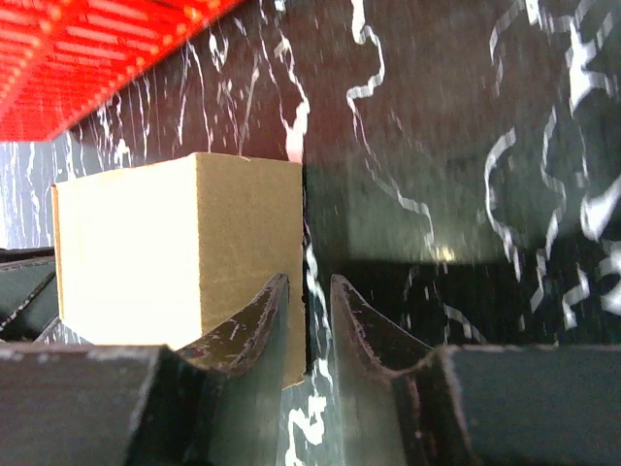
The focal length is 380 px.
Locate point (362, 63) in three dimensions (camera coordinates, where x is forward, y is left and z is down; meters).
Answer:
(0.139, -0.018, -0.064)

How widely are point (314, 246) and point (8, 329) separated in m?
0.226

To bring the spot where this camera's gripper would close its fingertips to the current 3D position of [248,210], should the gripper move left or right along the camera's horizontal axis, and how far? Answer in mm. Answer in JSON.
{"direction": "left", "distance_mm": 23}

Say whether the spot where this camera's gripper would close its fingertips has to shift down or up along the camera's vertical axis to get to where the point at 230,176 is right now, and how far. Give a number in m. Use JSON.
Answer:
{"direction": "up", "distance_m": 0.041}

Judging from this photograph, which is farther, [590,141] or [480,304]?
[480,304]

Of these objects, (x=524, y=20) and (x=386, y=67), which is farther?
(x=386, y=67)

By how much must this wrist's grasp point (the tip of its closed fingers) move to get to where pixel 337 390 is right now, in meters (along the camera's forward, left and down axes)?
(0.009, -0.011, 0.045)

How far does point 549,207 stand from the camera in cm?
10.2

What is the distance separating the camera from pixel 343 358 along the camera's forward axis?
11.1 centimetres

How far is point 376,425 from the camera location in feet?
0.199

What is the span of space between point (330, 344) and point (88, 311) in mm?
142

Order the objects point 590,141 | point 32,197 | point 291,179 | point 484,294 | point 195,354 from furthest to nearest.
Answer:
1. point 32,197
2. point 291,179
3. point 484,294
4. point 590,141
5. point 195,354

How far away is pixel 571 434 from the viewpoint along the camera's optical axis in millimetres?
30

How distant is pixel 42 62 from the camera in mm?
188

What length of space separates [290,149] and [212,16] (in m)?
0.083

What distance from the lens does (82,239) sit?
21.3 centimetres

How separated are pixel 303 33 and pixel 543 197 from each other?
0.113 m

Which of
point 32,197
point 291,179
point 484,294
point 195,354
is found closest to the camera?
point 195,354

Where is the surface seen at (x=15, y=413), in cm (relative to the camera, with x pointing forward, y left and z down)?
(3.1, 2.4, 1.4)

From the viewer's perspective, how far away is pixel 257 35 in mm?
176

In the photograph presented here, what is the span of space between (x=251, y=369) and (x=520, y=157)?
91 millimetres

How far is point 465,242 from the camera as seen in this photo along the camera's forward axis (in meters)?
0.118

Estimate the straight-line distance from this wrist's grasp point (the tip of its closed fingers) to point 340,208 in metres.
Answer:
0.033

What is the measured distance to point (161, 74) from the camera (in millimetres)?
239

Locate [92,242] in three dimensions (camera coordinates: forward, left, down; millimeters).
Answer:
(201, 118, 3)

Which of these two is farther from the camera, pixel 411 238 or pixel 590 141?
pixel 411 238

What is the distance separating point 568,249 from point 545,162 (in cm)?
2.4
